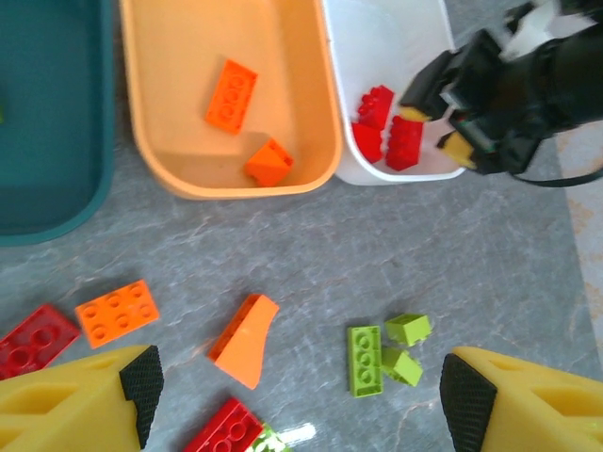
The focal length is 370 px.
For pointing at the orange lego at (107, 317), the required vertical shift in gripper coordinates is down.
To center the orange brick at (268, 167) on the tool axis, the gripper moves 29 millimeters left and 22 millimeters down.
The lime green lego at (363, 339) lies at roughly 360 millimeters from the camera.
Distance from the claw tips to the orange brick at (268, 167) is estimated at 248 millimeters.
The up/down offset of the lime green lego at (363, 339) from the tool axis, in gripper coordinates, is 184 millimeters down.
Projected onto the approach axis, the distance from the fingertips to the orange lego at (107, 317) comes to 136 millimeters.
